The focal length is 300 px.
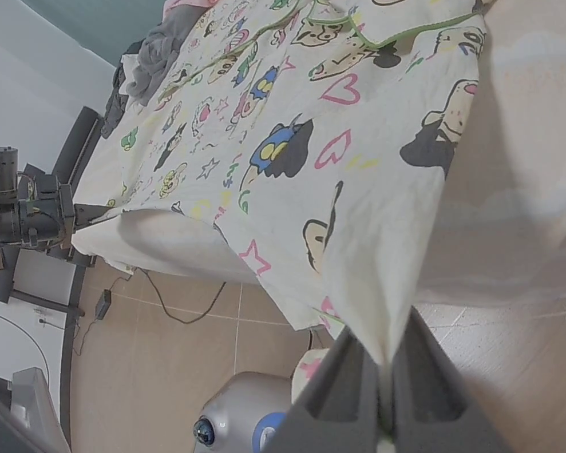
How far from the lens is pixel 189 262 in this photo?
403mm

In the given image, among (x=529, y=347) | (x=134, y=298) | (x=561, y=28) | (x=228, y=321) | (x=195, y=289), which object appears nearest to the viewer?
(x=561, y=28)

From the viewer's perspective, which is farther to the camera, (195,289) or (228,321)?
(195,289)

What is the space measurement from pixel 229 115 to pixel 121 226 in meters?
0.343

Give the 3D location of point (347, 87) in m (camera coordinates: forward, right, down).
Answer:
(0.137, 0.030, -0.070)

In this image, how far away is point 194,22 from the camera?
681 mm

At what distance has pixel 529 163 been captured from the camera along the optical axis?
95mm

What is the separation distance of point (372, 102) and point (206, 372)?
41.21 inches

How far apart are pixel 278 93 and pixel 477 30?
133mm

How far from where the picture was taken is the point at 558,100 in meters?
0.084

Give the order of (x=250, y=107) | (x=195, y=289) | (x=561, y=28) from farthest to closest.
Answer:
(x=195, y=289), (x=250, y=107), (x=561, y=28)

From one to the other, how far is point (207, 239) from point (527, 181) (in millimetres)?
269

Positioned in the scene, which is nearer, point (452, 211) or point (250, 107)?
point (452, 211)

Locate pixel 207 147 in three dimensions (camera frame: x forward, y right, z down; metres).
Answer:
(0.265, -0.069, -0.067)

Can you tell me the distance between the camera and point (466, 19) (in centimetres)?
11.0

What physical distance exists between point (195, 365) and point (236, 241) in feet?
3.360

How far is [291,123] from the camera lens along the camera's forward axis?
0.161 m

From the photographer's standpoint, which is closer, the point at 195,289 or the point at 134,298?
the point at 195,289

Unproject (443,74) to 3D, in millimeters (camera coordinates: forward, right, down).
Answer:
(93, 61, -59)

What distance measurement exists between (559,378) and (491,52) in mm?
498

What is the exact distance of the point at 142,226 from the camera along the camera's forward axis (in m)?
0.424

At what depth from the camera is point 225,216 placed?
0.573 ft

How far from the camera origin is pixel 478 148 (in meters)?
0.112
